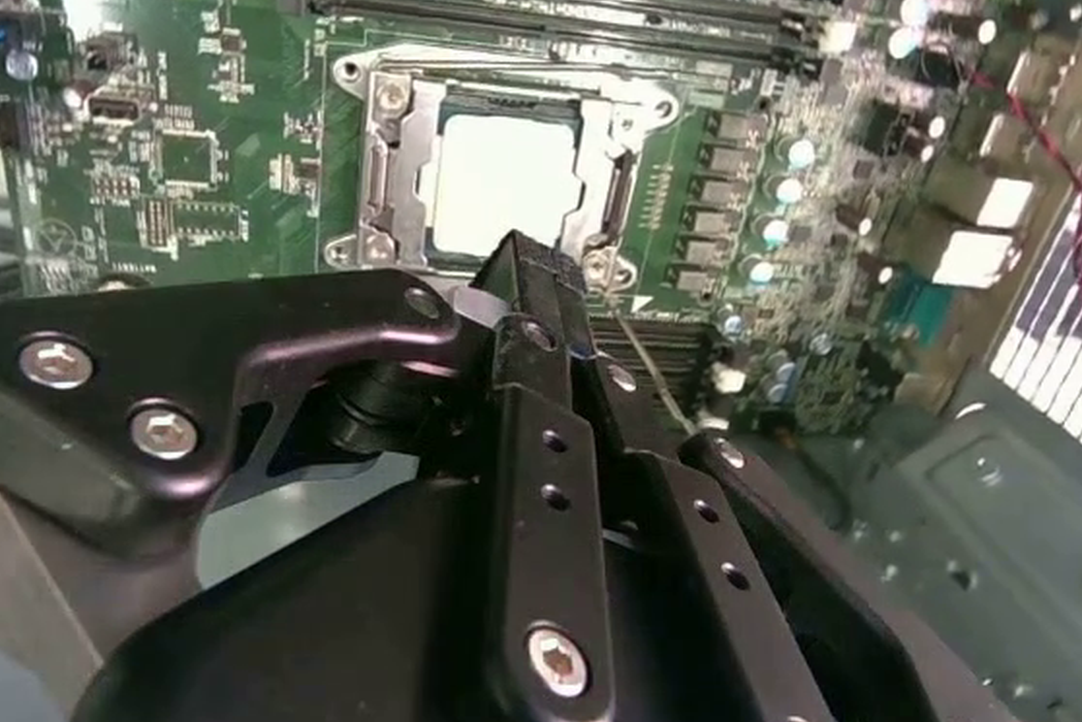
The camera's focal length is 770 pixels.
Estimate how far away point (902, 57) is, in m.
0.237
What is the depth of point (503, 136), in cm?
22.6
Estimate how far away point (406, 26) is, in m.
0.216
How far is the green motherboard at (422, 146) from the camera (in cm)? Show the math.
Actual span ≈ 29.3 cm
Edges: (2, 146), (951, 146)
Apparent span = 951 − 2 = 949 px
Depth = focal length × actual span ÷ apparent span = 770 × 29.3 ÷ 949 = 23.8 cm
